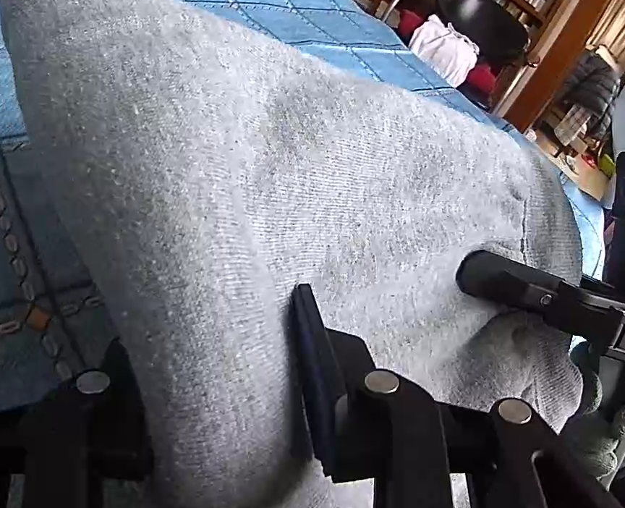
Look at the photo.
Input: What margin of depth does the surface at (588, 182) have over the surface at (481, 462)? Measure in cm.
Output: 350.6 cm
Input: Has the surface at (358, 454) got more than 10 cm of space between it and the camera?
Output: no
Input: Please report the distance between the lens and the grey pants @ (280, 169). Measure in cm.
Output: 13.2 cm
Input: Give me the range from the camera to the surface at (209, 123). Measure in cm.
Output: 11.3 cm
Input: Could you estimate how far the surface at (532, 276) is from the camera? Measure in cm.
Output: 18.5 cm
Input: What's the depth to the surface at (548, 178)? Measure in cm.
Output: 22.0 cm
